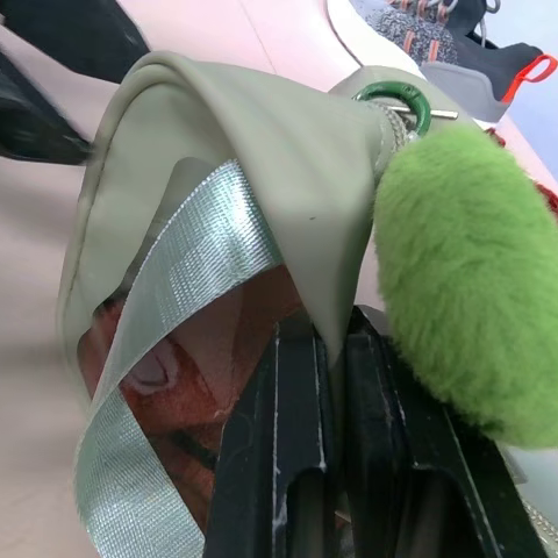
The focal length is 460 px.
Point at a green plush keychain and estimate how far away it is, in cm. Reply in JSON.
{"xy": [489, 305], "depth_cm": 5.6}
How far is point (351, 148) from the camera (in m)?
0.08
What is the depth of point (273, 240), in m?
0.08
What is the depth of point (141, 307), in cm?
8.6
